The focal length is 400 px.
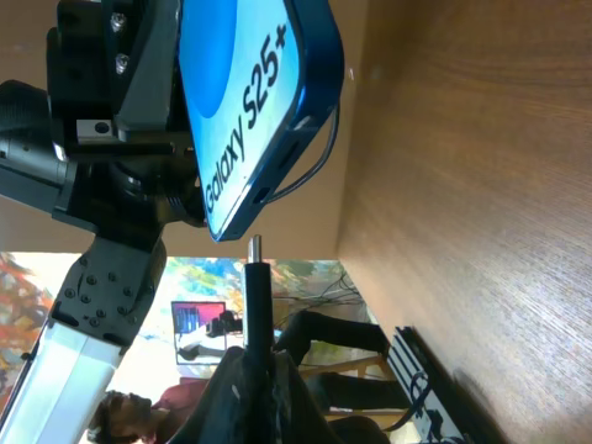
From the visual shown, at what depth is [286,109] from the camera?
0.222 ft

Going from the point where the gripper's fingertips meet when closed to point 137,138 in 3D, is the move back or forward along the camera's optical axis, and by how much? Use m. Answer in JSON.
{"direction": "forward", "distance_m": 0.068}

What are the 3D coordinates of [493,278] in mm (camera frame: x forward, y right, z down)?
(408, 194, 55)

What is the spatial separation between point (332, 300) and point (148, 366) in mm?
1252

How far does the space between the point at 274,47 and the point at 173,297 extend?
8.274ft

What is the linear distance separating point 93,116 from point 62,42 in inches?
1.27

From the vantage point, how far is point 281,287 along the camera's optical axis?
2.34m

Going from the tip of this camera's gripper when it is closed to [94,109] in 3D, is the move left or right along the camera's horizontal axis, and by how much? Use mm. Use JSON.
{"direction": "left", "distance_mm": 82}

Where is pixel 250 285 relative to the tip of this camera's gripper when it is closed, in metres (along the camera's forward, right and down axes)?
(0.005, -0.004, -0.019)

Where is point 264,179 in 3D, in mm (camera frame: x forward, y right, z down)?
(84, -7, -9)

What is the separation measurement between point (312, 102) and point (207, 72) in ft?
0.19

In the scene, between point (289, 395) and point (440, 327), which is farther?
point (440, 327)

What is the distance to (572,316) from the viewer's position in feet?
1.06

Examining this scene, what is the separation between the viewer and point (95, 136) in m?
0.17

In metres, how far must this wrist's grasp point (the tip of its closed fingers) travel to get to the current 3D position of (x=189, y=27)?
0.11

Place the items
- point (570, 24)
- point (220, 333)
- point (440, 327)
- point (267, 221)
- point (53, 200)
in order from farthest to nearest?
point (220, 333) > point (267, 221) > point (440, 327) > point (570, 24) > point (53, 200)

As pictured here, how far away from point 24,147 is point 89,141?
8.6 centimetres

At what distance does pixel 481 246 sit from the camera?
42.7cm

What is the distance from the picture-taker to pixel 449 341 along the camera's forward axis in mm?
480

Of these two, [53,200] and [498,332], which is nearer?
[53,200]

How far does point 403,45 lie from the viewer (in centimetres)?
59.4

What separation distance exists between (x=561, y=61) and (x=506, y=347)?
25.3 cm

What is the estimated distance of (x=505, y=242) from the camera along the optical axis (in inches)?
15.47

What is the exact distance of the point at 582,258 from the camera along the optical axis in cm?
31.4

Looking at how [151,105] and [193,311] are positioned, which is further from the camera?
[193,311]

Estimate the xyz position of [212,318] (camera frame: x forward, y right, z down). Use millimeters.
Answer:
(2391, -505, 586)

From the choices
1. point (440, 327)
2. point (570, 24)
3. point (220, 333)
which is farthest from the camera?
point (220, 333)
